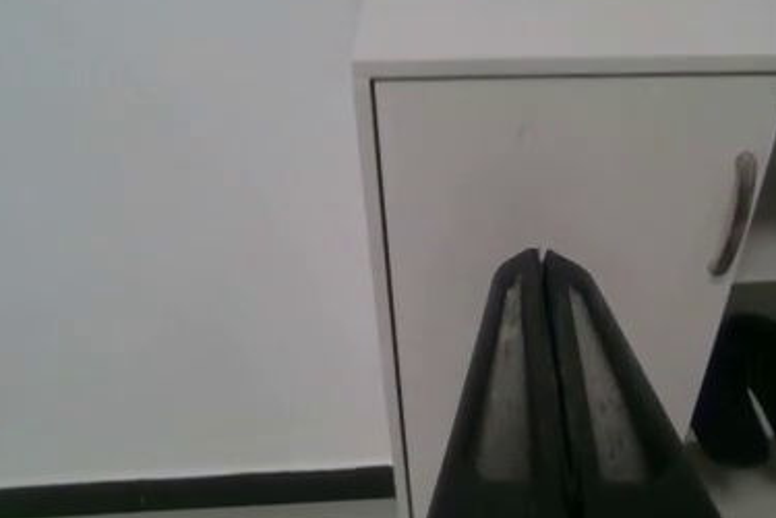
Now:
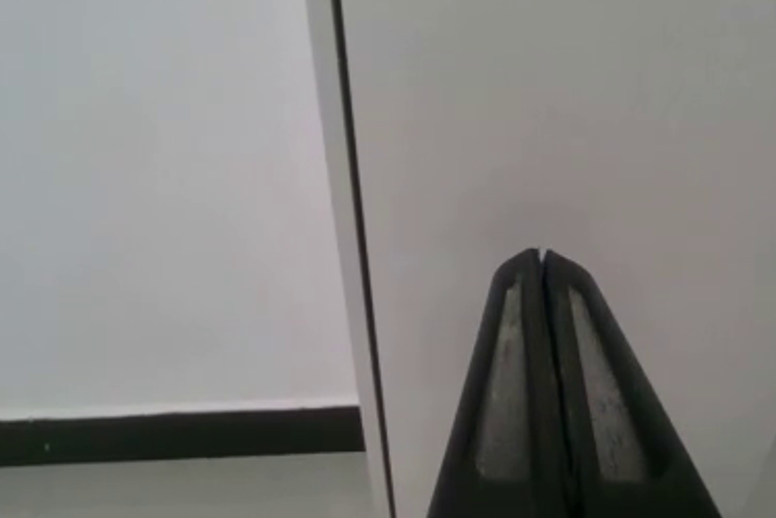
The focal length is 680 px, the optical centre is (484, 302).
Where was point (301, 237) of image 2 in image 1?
[344, 354]
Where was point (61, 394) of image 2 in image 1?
[158, 461]
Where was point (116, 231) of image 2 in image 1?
[212, 352]
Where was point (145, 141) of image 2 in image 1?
[238, 297]
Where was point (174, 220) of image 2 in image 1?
[254, 345]
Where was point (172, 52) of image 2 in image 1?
[262, 245]
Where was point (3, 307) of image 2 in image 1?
[123, 403]
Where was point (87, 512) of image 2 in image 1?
out of view
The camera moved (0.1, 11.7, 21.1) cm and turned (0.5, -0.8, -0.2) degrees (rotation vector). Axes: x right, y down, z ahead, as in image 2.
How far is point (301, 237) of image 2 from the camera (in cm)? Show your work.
Same point in image 1: (344, 354)
Lens distortion: small
Corrected for the turn = (344, 354) rotated by (-0.5, 0.8, 0.2) degrees = (354, 359)
Shift in y = 359 - 237 = 122 px
Pixels from centre = 359 - 302 = 57 px
Depth = (focal length * move down - pixels from centre * move ahead) / shift = (680 * 11.7 - 57 * 21.1) / 122 = (7956 - 1202.7) / 122 = 6753.3 / 122 = 55.4 cm
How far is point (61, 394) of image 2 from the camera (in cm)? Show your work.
Same point in image 1: (158, 461)
Lens distortion: small
Corrected for the turn = (158, 461) rotated by (-0.5, 0.8, 0.2) degrees = (168, 465)
Shift in x = 168 - 61 = 107 px
Pixels from centre = 168 - 484 = -316 px
Depth = (focal length * move right - pixels from centre * move ahead) / shift = (680 * 0.1 - (-316) * 21.1) / 107 = (68 - (-6667.6)) / 107 = 6735.6 / 107 = 62.9 cm
